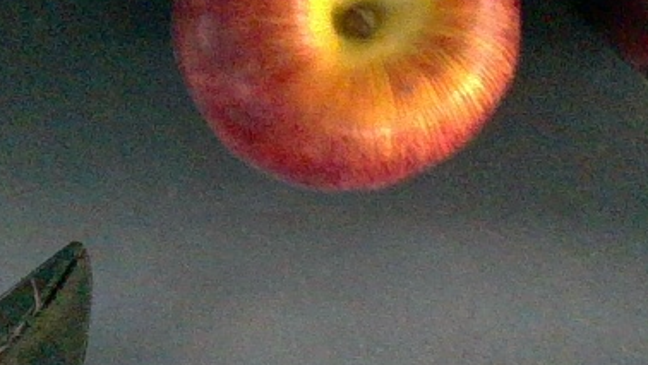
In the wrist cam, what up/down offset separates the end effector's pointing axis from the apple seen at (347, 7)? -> Up by 21 mm
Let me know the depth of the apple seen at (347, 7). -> Around 135 mm
